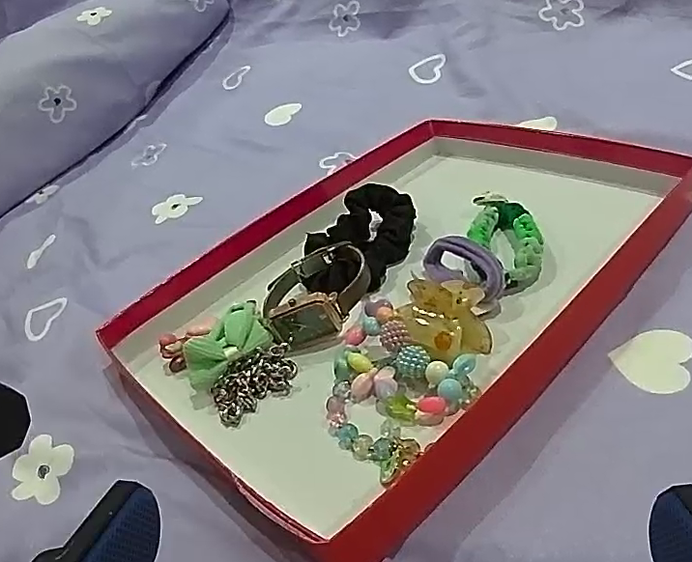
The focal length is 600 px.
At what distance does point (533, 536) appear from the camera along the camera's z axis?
0.550 ft

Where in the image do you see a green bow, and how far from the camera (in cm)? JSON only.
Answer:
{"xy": [233, 344], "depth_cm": 27.5}

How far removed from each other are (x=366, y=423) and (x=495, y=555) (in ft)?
0.273

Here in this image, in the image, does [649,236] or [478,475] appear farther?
[649,236]

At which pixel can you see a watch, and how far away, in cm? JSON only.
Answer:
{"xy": [314, 299], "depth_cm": 27.8}

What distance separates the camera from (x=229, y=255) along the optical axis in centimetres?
35.9

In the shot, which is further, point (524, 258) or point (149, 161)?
point (149, 161)

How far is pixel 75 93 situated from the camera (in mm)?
616

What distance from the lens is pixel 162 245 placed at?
16.69 inches

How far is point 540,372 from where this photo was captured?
0.700 feet

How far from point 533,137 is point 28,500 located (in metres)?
0.370

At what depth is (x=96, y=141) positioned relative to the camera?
2.137 ft

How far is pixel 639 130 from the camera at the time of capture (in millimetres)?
372

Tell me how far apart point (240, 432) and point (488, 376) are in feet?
0.362

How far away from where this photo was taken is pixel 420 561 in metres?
0.173

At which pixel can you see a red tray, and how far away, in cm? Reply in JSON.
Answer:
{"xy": [619, 281], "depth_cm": 24.6}

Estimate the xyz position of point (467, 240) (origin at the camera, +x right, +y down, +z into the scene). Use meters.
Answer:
(0.059, -0.020, 0.286)

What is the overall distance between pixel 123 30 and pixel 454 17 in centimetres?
40.5

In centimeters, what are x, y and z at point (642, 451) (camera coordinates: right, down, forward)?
(10.2, 5.8, 18.1)
